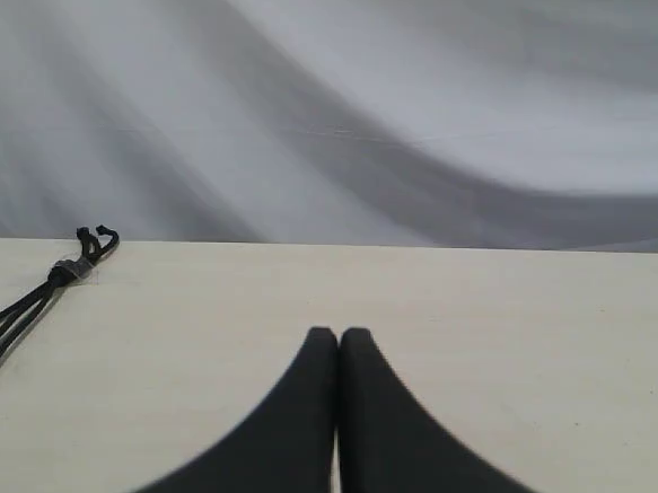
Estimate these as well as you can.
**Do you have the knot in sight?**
yep

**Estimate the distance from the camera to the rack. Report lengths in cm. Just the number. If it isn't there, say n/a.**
n/a

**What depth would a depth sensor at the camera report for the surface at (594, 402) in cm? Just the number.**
44.6

